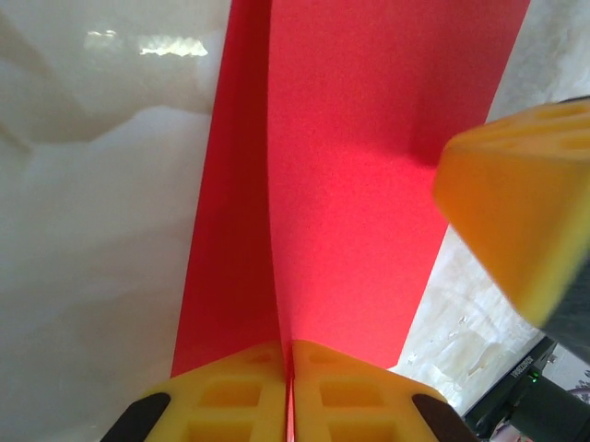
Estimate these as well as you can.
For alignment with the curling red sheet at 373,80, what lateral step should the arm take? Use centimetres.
right: 1.9cm
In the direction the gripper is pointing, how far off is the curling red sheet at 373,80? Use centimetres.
2.2cm
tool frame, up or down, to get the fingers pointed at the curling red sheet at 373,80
up
